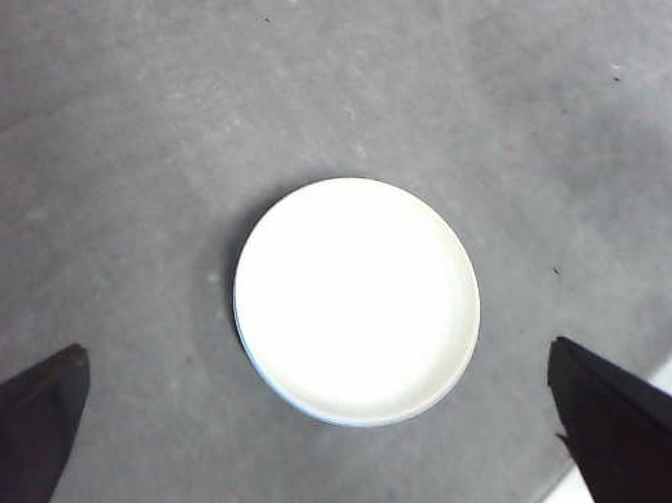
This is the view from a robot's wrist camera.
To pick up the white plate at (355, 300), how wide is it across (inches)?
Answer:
~8.2 inches
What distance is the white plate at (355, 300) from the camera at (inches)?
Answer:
~20.5 inches
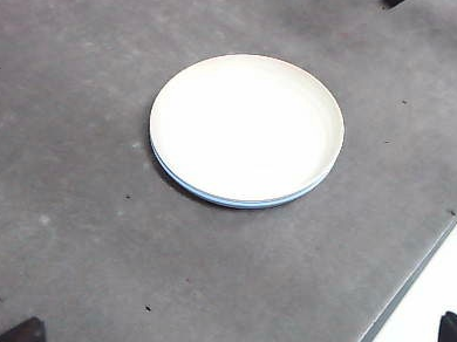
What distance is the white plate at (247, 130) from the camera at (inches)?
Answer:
~22.6 inches
